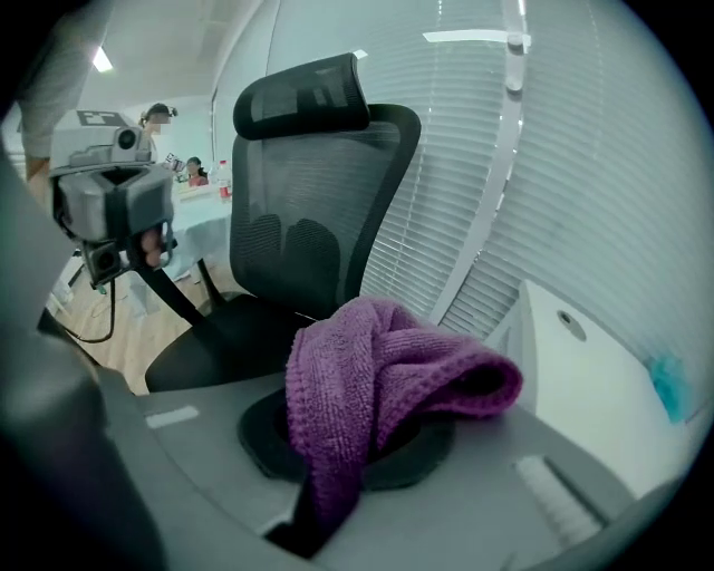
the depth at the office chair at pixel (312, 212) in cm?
around 35.9 centimetres
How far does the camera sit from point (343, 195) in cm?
around 32.6 centimetres
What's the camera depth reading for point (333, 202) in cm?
around 33.8 centimetres
